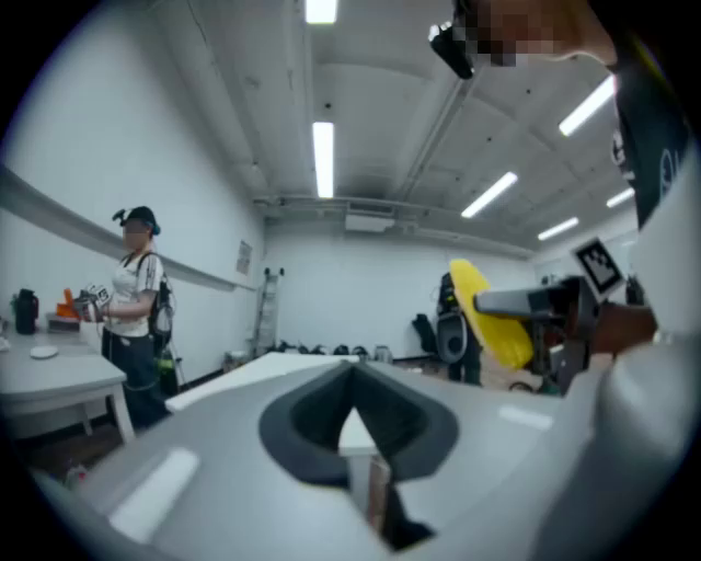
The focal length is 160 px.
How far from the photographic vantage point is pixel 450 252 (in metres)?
3.845

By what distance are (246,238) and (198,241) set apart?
1185 millimetres

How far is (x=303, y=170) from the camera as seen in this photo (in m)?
2.416

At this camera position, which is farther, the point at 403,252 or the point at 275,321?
the point at 403,252

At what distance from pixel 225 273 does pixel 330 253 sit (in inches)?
80.86

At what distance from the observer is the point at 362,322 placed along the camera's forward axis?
3274mm

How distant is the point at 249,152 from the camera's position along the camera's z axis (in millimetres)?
1695

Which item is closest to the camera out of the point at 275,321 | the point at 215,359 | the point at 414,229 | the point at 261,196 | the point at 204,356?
the point at 204,356

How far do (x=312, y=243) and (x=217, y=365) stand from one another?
113.22 inches

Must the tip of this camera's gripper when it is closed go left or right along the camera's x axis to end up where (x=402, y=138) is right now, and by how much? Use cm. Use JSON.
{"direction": "right", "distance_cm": 74.1}

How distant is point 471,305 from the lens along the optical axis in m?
0.180

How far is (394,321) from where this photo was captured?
3.338 m

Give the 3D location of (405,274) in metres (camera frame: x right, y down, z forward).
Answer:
(1.216, -0.111, 3.584)

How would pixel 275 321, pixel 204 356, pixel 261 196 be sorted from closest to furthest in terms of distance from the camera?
pixel 204 356, pixel 261 196, pixel 275 321

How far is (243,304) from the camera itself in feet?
9.095

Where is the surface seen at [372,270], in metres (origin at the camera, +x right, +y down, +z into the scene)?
(0.466, -0.202, 3.530)

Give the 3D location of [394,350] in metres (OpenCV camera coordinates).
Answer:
(0.901, 1.467, 3.212)

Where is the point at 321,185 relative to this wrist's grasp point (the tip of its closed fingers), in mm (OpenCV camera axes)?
(-441, -1417, 2084)

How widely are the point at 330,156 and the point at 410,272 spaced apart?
2.804 meters

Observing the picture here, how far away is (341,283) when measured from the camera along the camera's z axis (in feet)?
11.164

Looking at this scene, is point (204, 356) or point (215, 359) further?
point (215, 359)

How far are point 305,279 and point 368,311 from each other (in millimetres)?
1463

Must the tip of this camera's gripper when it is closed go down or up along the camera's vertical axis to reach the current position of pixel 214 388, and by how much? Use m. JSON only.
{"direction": "down", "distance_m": 0.372}

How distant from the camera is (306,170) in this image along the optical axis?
2410 millimetres

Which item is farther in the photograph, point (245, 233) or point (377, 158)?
point (245, 233)

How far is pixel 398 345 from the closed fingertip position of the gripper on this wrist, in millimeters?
3533

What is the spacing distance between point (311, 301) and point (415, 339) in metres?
2.330
